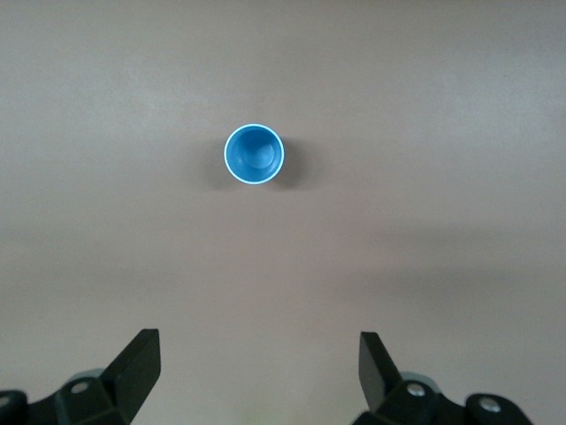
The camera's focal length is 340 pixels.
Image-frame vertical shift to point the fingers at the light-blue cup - up
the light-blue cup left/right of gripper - left
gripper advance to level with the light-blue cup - 403mm
